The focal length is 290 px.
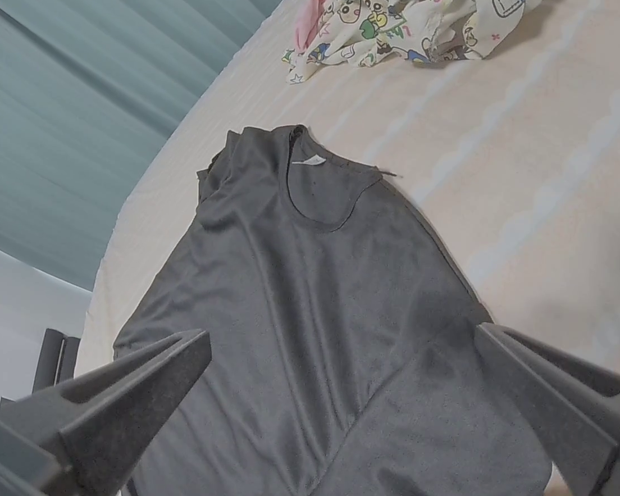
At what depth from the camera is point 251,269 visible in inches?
12.75

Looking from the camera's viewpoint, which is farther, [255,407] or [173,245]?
[173,245]

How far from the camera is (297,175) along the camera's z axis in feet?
1.063

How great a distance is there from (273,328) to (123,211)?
1473 millimetres

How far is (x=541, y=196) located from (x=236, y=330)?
0.959ft

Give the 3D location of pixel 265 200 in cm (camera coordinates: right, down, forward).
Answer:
(-5.5, -5.7, 35.1)

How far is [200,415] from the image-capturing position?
29.0 cm

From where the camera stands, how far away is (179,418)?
31.5 cm

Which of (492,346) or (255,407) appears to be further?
(255,407)

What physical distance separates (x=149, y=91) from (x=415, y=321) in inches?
69.84

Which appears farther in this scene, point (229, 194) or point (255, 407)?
point (229, 194)

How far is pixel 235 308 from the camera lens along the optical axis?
0.321m

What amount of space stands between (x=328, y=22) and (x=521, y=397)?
43.7 centimetres

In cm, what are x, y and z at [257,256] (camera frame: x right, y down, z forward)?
(-5.5, 1.0, 31.1)

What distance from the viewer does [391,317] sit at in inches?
7.44

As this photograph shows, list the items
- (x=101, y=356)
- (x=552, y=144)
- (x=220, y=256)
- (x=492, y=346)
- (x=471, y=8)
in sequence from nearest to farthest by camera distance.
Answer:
(x=492, y=346)
(x=552, y=144)
(x=471, y=8)
(x=220, y=256)
(x=101, y=356)

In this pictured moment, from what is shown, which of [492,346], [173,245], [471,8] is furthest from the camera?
[173,245]

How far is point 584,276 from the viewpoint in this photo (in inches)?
4.51

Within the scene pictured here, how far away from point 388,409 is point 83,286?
9.555 ft

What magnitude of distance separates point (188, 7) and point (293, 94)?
4.268 ft

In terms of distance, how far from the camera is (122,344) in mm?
551

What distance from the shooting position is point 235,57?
1.055 meters

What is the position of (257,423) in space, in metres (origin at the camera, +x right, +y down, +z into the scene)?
(-0.045, 0.148, 0.233)
